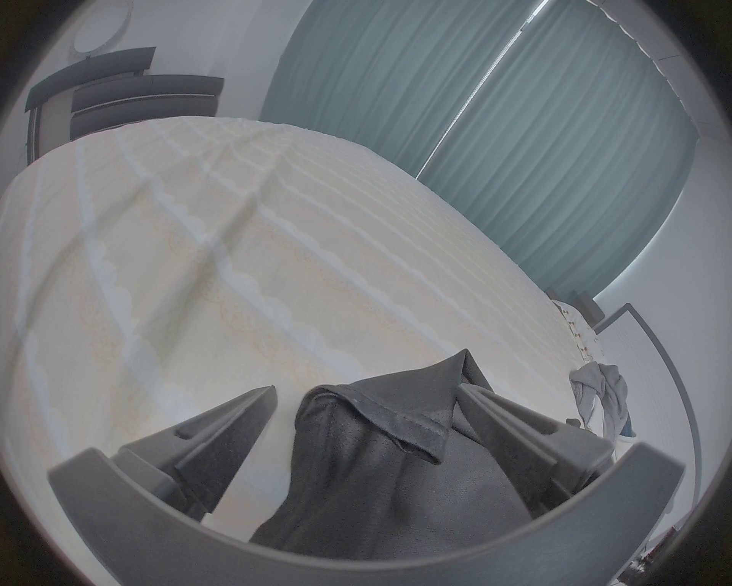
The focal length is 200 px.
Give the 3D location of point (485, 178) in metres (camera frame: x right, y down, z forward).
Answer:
(0.784, -0.745, 1.055)

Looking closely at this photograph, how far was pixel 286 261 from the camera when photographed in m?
0.15

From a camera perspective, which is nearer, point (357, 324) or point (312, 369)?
point (312, 369)

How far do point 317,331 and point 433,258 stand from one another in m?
0.24

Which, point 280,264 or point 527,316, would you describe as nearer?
point 280,264

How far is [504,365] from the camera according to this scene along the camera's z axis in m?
0.21

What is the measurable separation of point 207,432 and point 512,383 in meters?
0.28

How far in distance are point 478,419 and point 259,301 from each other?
134 millimetres

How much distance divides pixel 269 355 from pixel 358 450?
0.07 meters

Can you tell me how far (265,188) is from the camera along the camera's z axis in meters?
0.20

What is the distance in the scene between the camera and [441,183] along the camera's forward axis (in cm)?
118.8

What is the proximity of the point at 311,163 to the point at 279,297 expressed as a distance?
1.087 feet

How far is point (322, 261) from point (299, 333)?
2.85 inches

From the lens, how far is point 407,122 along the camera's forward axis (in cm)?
105.1

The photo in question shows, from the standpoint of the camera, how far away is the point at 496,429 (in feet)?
0.18

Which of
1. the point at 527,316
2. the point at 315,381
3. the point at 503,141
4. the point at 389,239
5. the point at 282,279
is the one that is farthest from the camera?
the point at 503,141

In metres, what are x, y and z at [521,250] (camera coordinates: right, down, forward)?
(1.113, -0.304, 1.167)

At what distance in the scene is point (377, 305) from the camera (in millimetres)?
167

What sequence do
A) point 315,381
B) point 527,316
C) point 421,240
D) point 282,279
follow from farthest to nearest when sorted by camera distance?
1. point 527,316
2. point 421,240
3. point 282,279
4. point 315,381

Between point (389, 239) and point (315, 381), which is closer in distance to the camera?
point (315, 381)

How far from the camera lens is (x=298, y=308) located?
0.13 meters

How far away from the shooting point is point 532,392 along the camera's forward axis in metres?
0.20

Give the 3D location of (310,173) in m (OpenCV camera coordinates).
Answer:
(-0.092, -0.201, 0.295)
